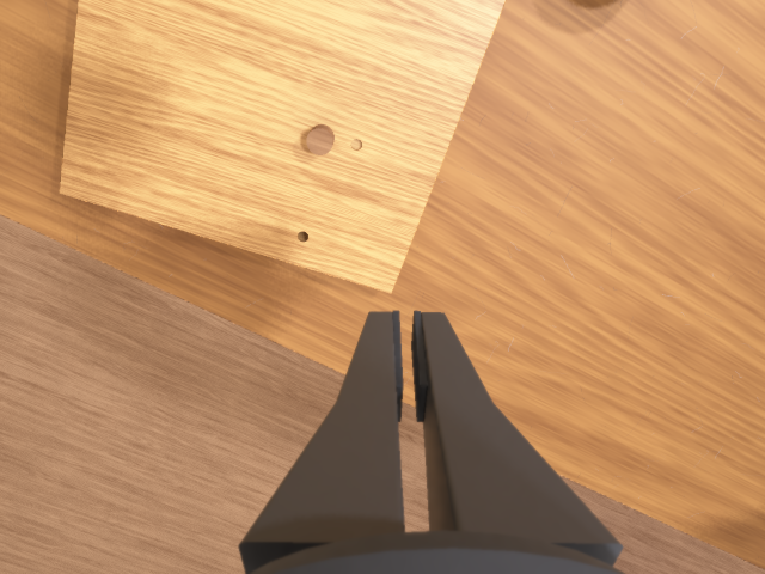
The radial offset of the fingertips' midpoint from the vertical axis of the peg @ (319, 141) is 5 cm.
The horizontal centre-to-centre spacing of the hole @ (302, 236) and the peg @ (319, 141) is 6 cm.
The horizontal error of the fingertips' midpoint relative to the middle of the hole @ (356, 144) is 3 cm.
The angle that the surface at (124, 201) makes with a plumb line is 90°.
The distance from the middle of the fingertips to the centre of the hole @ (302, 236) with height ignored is 6 cm.
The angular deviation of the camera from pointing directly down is 25°.
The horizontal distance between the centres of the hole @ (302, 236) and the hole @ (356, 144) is 7 cm.
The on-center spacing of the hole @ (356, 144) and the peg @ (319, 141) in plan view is 2 cm.
